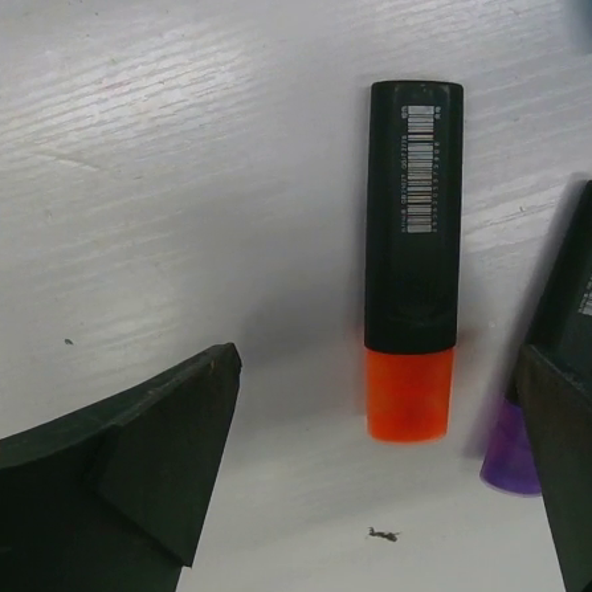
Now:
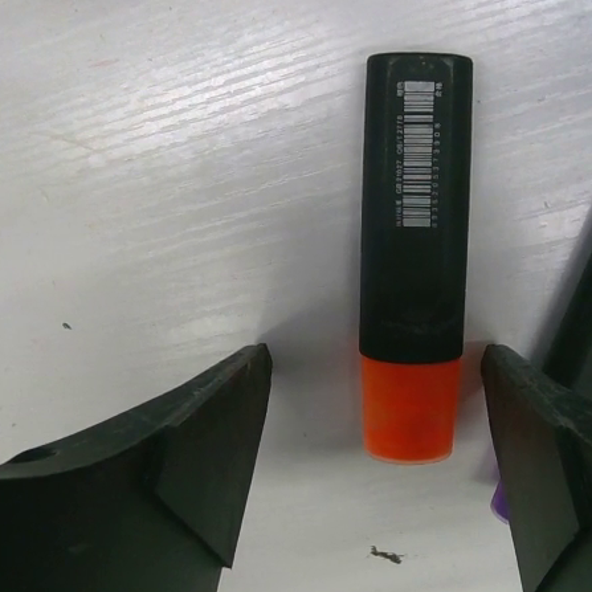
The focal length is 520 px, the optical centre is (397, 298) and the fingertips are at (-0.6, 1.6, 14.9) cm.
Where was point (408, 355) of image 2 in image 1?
[411, 346]
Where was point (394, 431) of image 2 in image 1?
[393, 415]
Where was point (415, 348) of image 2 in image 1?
[417, 340]
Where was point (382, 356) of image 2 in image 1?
[385, 349]
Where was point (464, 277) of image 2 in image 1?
[457, 275]
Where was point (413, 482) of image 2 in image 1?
[407, 459]
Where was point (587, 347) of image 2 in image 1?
[561, 329]
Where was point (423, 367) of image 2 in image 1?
[424, 356]
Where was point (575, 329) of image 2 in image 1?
[550, 314]
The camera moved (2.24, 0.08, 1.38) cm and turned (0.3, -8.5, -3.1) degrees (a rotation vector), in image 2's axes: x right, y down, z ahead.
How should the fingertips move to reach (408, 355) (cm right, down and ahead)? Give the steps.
In image 1: (411, 346)
Lens distortion: small
With the camera's turn undone = (411, 346) rotated by (-0.3, 8.5, 3.1) degrees = (486, 352)
Shift in x = 486 - 408 = 78 px
Pixels from centre = 486 - 397 = 89 px
Depth = (focal length * move right - pixels from centre * move ahead) / shift = (520 * 2.24 - 89 * 1.38) / 78 = (1164.8 - 122.82) / 78 = 1041.98 / 78 = 13.4 cm
Right of the camera = (x - centre x) * depth / focal length = (408 - 397) * 13.4 / 520 = 0.3 cm
Down from the camera = (y - centre y) * depth / focal length = (355 - 298) * 13.4 / 520 = 1.5 cm
Offset = (right, down, depth) - fingertips = (0.3, 1.5, 13.4) - (-0.6, 1.6, 14.9) = (0.9, -0.1, -1.5) cm
Between the fingers? maybe
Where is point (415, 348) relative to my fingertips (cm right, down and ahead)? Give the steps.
In image 1: (417, 340)
Lens distortion: small
With the camera's turn undone = (417, 340) rotated by (-0.3, 8.5, 3.1) degrees = (493, 347)
Shift in x = 493 - 415 = 78 px
Pixels from centre = 493 - 397 = 96 px
Depth = (focal length * move right - pixels from centre * move ahead) / shift = (520 * 2.24 - 96 * 1.38) / 78 = (1164.8 - 132.48) / 78 = 1032.32 / 78 = 13.2 cm
Right of the camera = (x - centre x) * depth / focal length = (415 - 397) * 13.2 / 520 = 0.5 cm
Down from the camera = (y - centre y) * depth / focal length = (348 - 298) * 13.2 / 520 = 1.3 cm
Offset = (right, down, depth) - fingertips = (0.5, 1.3, 13.2) - (-0.6, 1.6, 14.9) = (1.1, -0.3, -1.7) cm
Between the fingers? maybe
